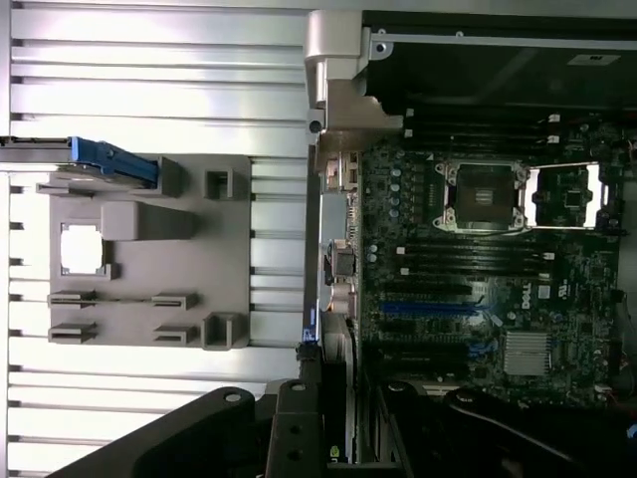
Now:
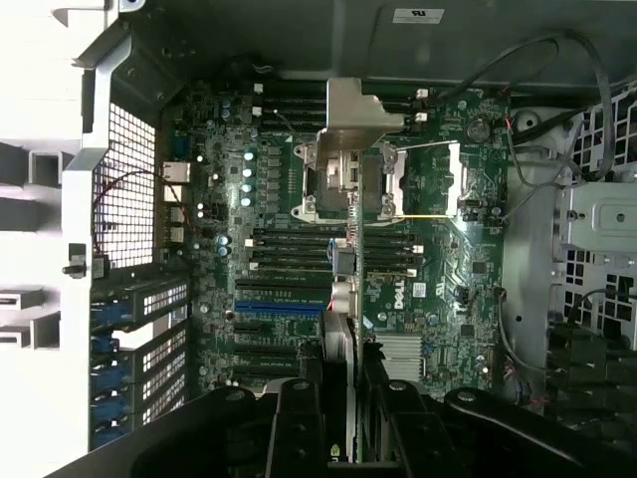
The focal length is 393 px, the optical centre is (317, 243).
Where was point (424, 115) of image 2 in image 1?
[556, 137]
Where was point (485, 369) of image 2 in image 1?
[605, 362]
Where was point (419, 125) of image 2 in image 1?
[551, 147]
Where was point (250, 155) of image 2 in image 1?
[398, 172]
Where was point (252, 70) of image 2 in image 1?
[404, 96]
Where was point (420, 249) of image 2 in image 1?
[551, 256]
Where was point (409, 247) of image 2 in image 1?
[538, 254]
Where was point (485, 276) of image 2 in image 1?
[602, 279]
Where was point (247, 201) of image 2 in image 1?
[396, 213]
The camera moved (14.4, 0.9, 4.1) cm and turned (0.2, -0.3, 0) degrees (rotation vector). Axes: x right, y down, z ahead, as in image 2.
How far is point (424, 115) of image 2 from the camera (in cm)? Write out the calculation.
Match in image 1: (556, 137)
Lens distortion: small
With the camera's turn undone = (556, 137) rotated by (-0.2, 0.3, 0) degrees = (559, 138)
Shift in x = 559 - 424 = 135 px
Pixels from centre = 559 - 317 = 242 px
Depth = (focal length · move right - pixels from centre · move ahead) / shift = (393 · 14.4 - 242 · 4.1) / 135 = (5659.2 - 992.2) / 135 = 4667 / 135 = 34.6 cm
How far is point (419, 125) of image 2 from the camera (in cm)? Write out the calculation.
Match in image 1: (551, 147)
Lens distortion: small
With the camera's turn undone = (551, 147) rotated by (-0.2, 0.3, 0) degrees = (554, 148)
Shift in x = 554 - 419 = 135 px
Pixels from centre = 554 - 317 = 237 px
Depth = (focal length · move right - pixels from centre · move ahead) / shift = (393 · 14.4 - 237 · 4.1) / 135 = (5659.2 - 971.7) / 135 = 4687.5 / 135 = 34.7 cm
